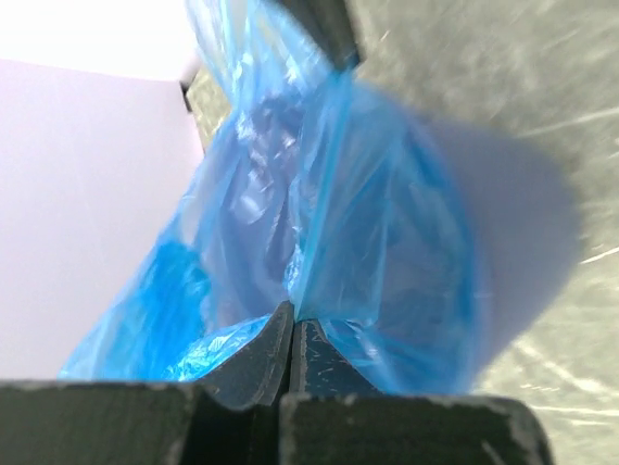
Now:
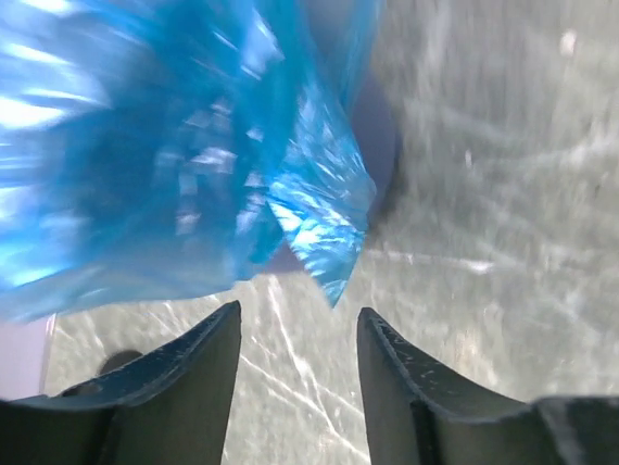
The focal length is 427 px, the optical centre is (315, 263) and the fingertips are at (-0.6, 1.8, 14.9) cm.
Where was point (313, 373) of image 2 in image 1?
[605, 386]
